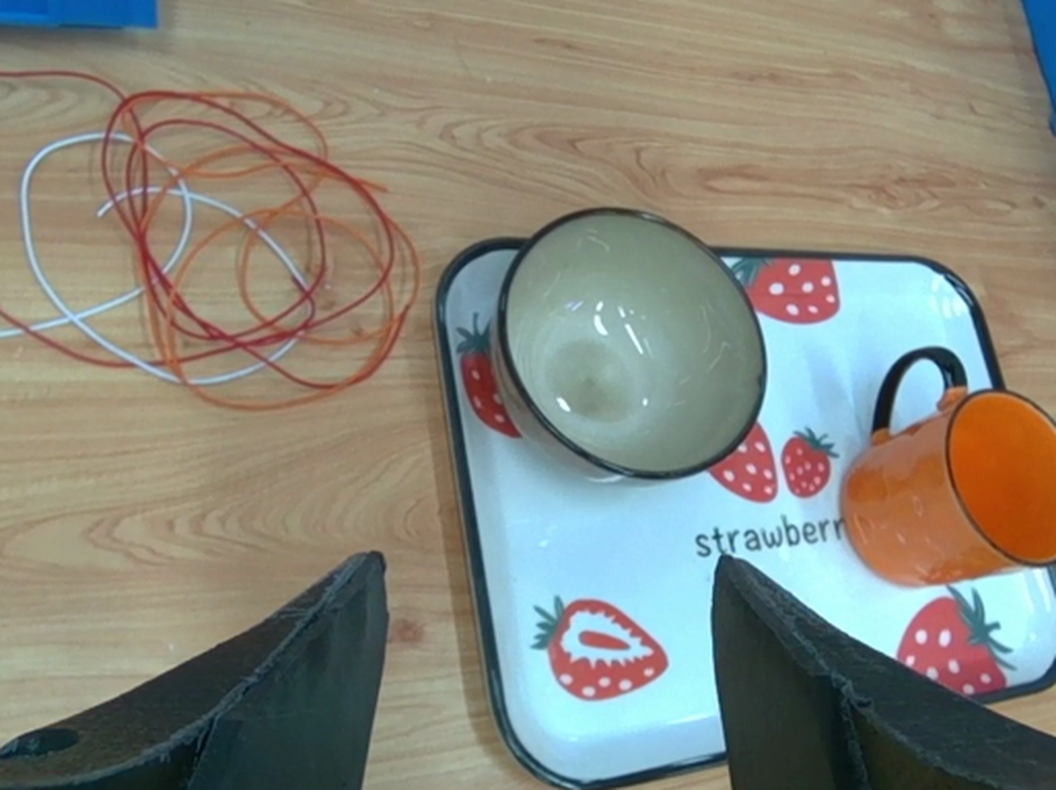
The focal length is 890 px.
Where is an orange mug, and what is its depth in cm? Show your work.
Pixel: (933, 509)
Opposite edges: (932, 584), (1007, 392)
Apparent size = √((1007 - 932)² + (584 - 392)²) = 206 px
True size ≈ 10.4 cm
Depth = focal length × true size / apparent size = 890 × 10.4 / 206 = 44.9 cm
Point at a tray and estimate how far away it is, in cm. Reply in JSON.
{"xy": [593, 552], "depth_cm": 43.0}
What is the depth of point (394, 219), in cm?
44.6
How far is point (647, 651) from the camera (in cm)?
42.5
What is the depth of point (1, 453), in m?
0.35
